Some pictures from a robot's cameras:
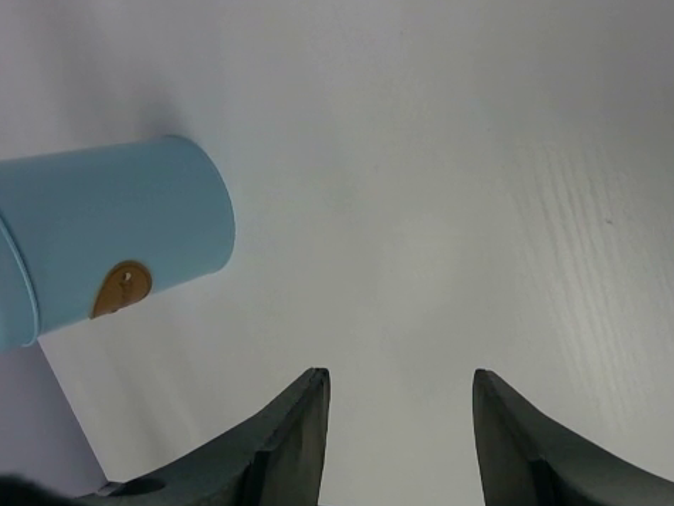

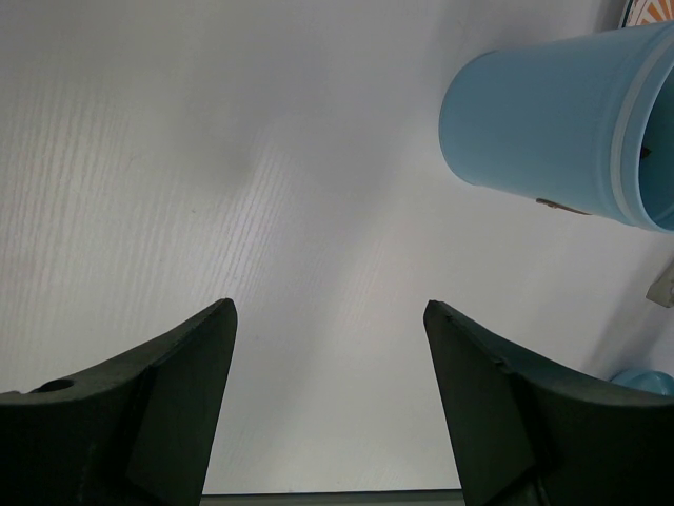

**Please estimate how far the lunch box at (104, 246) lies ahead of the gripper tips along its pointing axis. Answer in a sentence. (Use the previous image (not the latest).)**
The fingertips would draw level with the lunch box at (104, 246) after a forward move of 5.9 in.

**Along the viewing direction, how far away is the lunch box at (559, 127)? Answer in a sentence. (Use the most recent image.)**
In camera coordinates, the lunch box at (559, 127) has a depth of 8.8 in.

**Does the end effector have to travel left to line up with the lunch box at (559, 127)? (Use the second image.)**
no

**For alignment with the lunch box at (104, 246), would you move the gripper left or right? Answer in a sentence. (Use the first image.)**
Relative to my fingers, the lunch box at (104, 246) is on my left.

